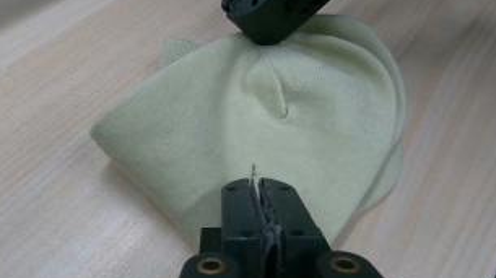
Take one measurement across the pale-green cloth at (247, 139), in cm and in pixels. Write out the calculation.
Physical size ≈ 10.3 cm
Endpoints: (116, 162), (403, 114)
Apparent size = √((403 - 116)² + (162 - 114)²) = 291 px
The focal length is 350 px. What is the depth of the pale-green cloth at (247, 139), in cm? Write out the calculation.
Distance from the camera = focal length × physical size / apparent size = 350 × 10.3 / 291 = 12.4 cm
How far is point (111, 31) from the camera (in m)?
0.15
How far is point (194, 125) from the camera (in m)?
0.10
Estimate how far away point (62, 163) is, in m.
0.12
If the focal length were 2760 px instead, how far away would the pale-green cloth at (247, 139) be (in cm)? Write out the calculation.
Distance from the camera = focal length × physical size / apparent size = 2760 × 10.3 / 291 = 97.7 cm
